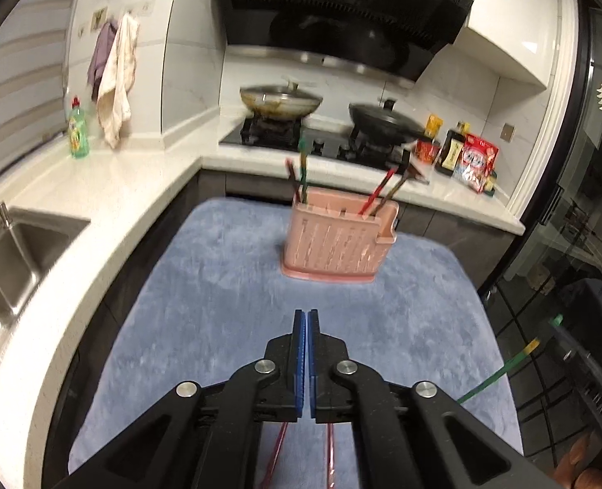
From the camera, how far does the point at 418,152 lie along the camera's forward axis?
108.7 cm

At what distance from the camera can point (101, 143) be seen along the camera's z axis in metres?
0.624

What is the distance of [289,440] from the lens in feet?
0.778

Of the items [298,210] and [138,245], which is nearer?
[298,210]

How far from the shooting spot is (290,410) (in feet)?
0.215

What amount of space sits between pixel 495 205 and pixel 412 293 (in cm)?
85.0

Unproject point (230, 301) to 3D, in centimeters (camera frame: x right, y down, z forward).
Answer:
(-11.1, 8.9, 38.5)

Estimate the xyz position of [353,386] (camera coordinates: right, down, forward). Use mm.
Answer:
(17, 46, 71)

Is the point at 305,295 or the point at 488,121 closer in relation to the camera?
the point at 305,295

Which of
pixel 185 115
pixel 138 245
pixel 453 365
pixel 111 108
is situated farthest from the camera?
pixel 185 115

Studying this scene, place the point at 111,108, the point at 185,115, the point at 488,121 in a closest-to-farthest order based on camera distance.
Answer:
the point at 111,108 → the point at 185,115 → the point at 488,121

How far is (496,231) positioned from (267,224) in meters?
0.945

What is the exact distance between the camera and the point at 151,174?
55.2cm

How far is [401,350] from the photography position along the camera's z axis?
14.48 inches

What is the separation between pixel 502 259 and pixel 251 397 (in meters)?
1.338

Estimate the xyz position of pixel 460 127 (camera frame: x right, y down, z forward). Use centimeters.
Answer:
(70.3, -52.6, 88.3)

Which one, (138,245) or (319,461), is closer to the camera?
(319,461)

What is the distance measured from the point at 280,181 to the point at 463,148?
0.862m

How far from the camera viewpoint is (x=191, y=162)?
2.069ft

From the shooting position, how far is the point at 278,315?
1.255ft

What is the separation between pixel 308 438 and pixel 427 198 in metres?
0.766

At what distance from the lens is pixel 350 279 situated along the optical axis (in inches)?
18.50

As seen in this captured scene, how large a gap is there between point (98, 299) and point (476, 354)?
671mm
